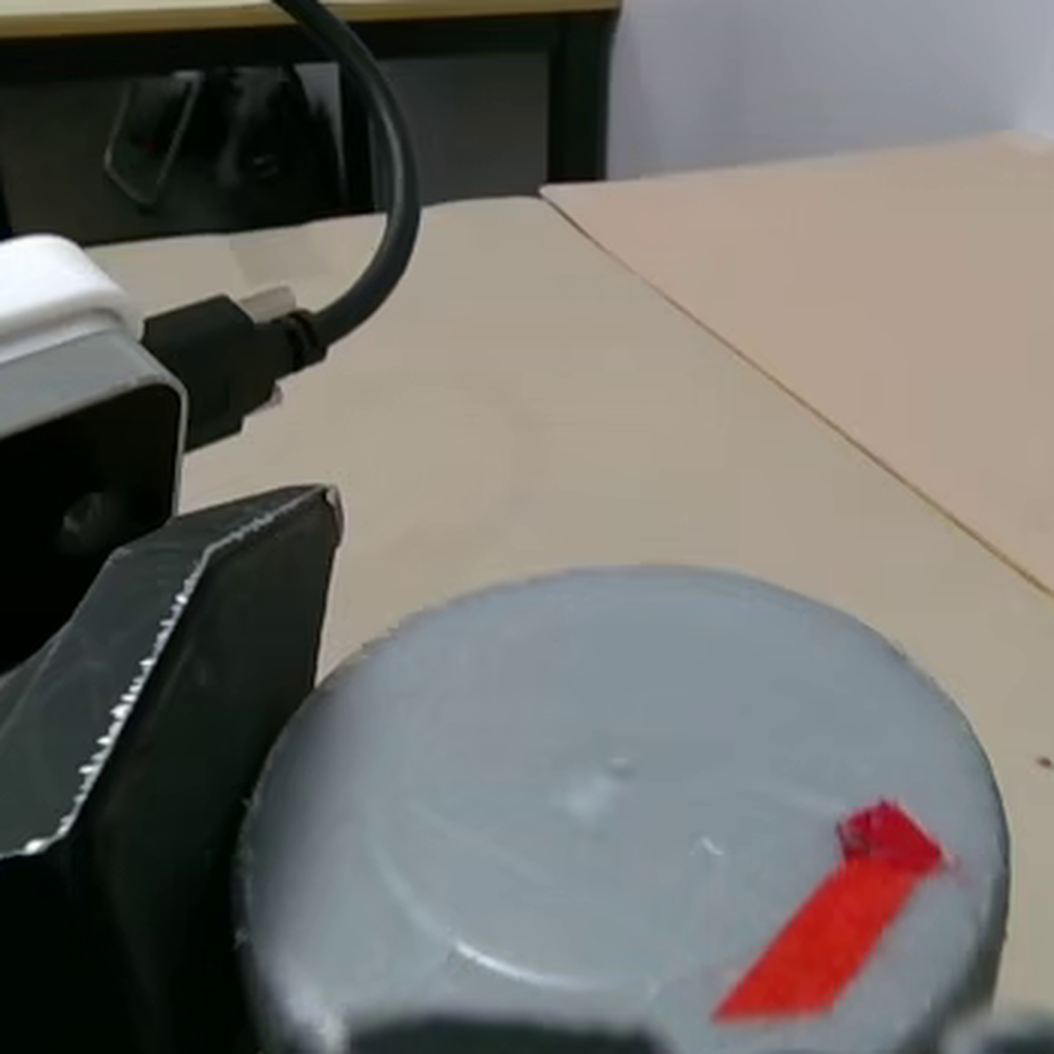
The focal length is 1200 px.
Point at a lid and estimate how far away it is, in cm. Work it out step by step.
Position in the image: (623, 829)
Opposite edges: (272, 763), (1005, 900)
Apparent size = √((1005 − 272)² + (900 − 763)²) = 746 px
Actual size ≈ 4.5 cm
Distance = focal length × actual size ÷ apparent size = 1200 × 4.5 ÷ 746 = 7.2 cm
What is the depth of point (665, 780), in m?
0.07
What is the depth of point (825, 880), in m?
0.07
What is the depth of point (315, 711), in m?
0.08
